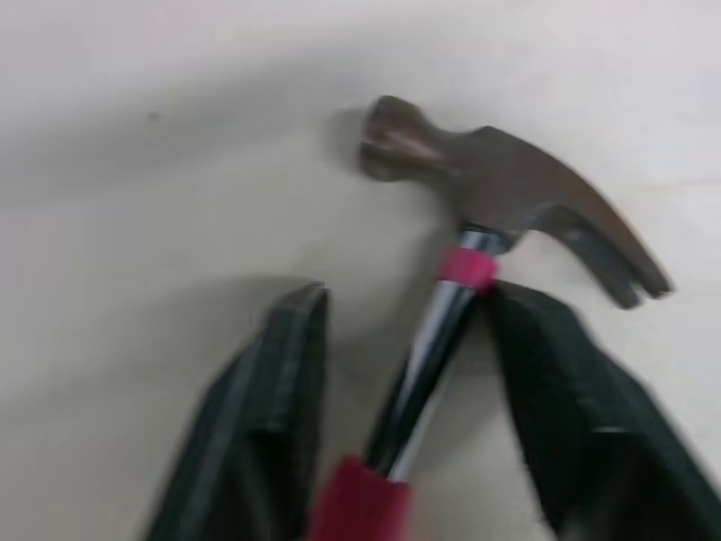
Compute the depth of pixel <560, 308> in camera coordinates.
8.1 cm
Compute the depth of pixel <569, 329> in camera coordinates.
7.4 cm
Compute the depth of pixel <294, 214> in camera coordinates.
10.8 cm
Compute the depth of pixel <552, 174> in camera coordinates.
10.5 cm
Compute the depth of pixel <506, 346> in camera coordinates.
8.9 cm
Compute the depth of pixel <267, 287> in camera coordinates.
10.2 cm
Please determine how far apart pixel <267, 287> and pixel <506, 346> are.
5.4 cm
